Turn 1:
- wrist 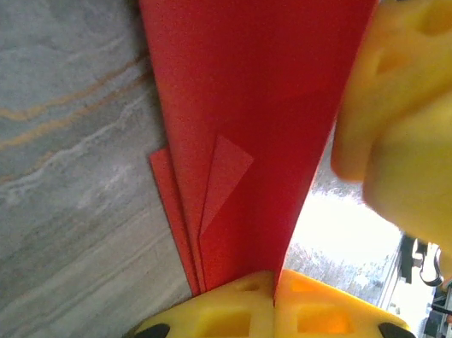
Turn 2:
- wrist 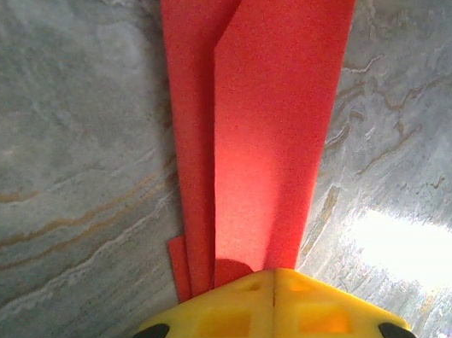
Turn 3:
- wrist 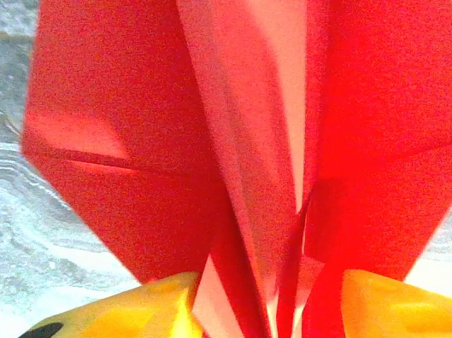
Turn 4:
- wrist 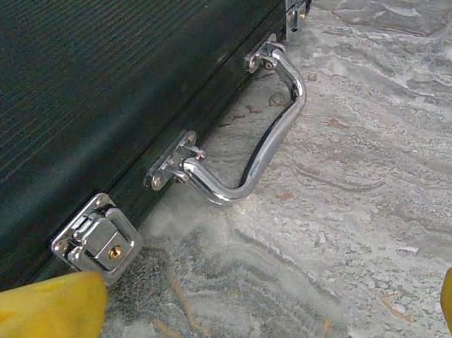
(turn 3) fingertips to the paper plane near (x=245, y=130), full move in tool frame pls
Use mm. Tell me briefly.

Should be 7 millimeters left, 40 millimeters up and 19 millimeters forward.

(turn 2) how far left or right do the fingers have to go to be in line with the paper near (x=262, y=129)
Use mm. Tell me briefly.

2 millimeters left or so.

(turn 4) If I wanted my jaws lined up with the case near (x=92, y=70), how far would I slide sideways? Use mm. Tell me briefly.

Probably 81 millimeters left.

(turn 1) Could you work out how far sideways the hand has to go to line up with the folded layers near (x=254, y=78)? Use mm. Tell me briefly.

Should be 3 millimeters left.

